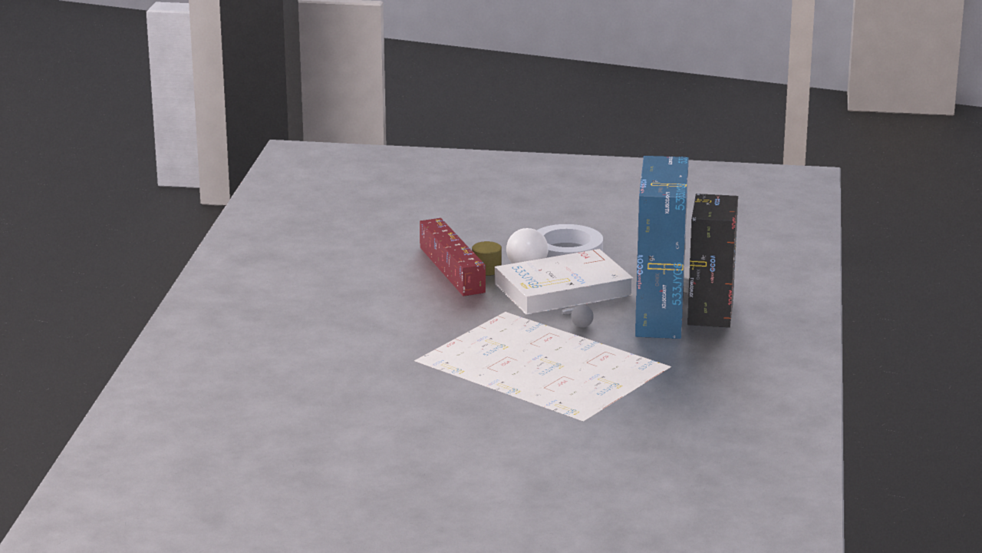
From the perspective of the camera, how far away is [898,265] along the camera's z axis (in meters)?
5.201

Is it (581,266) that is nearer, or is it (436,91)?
(581,266)

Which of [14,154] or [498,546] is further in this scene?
[14,154]

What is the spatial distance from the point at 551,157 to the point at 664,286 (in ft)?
2.477

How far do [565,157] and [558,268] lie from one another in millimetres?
549

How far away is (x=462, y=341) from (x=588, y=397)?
0.248 metres

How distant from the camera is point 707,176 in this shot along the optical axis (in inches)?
148.81

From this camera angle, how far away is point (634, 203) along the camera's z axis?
3668 mm

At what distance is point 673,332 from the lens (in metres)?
3.186

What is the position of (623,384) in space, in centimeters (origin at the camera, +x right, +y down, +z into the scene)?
(18.4, 14.9, 305.6)

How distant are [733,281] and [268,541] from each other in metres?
0.926

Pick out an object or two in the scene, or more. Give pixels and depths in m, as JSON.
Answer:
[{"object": "book", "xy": [563, 281], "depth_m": 3.305}]

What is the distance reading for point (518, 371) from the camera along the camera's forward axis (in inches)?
121.80

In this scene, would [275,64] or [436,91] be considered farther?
[436,91]

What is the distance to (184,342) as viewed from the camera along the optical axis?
318.0 cm

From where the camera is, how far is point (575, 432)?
2929 mm

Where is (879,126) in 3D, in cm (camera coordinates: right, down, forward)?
(107.1, -41.3, 607.3)

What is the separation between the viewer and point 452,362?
312.1 centimetres
